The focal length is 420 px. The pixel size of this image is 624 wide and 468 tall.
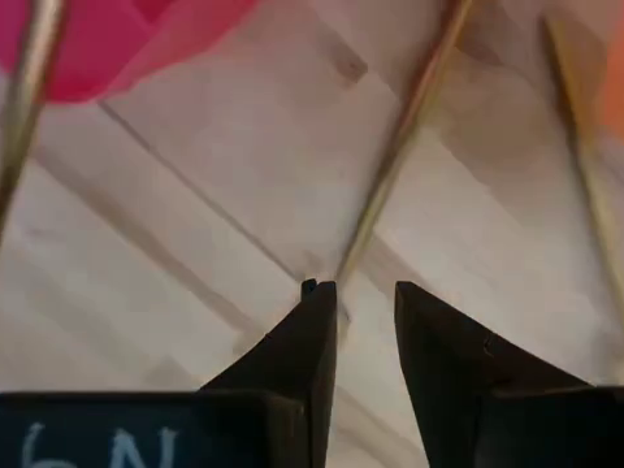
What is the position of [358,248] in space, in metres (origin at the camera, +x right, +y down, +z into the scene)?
(0.020, 0.006, 0.181)

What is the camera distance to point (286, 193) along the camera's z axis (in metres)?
0.177

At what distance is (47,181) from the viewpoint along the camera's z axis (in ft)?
0.647

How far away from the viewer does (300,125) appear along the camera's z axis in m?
0.164

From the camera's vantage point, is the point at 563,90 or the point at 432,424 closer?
the point at 432,424

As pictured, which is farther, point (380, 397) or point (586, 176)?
point (380, 397)

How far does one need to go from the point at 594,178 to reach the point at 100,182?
0.665 feet

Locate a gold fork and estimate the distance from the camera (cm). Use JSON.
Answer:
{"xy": [395, 143], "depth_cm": 16.0}

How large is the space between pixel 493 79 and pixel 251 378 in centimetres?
13.3

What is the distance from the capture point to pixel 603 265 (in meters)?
0.162

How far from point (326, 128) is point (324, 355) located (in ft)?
0.365

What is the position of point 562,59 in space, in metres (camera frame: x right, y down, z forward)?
(0.085, -0.059, 0.137)

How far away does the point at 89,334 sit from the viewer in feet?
0.764

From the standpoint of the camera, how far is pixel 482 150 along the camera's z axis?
0.505ft

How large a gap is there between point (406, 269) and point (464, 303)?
30 mm

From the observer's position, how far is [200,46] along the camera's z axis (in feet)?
0.522

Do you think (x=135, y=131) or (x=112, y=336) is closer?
(x=135, y=131)

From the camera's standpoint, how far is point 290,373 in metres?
0.062
